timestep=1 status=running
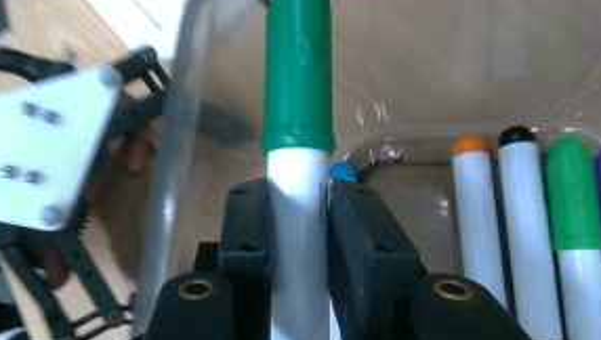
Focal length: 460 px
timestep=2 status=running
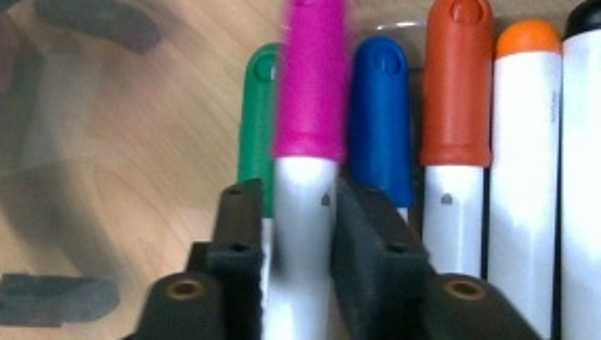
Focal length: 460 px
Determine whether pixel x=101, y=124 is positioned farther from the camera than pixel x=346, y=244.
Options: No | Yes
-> Yes
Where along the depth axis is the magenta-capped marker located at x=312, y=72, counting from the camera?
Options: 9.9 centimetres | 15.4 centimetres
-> 9.9 centimetres
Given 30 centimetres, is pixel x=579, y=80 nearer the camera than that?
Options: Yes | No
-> Yes
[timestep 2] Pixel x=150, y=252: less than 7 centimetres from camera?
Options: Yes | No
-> No
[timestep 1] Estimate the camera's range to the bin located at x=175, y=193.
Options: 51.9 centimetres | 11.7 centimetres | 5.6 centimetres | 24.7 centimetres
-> 11.7 centimetres
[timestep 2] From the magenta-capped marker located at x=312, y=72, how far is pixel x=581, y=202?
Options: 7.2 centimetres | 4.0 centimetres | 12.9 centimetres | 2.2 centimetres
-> 7.2 centimetres
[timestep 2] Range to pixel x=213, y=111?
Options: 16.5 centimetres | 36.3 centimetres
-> 16.5 centimetres
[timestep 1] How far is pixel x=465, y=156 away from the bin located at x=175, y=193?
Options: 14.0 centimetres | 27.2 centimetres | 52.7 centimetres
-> 14.0 centimetres
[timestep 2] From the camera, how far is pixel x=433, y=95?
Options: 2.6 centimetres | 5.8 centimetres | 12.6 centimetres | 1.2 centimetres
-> 12.6 centimetres
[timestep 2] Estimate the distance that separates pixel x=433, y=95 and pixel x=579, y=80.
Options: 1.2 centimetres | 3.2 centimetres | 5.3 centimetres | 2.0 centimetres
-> 3.2 centimetres
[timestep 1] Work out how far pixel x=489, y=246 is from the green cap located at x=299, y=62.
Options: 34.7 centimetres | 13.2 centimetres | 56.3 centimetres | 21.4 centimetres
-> 13.2 centimetres
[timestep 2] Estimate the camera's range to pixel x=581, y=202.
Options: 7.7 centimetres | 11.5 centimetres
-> 11.5 centimetres
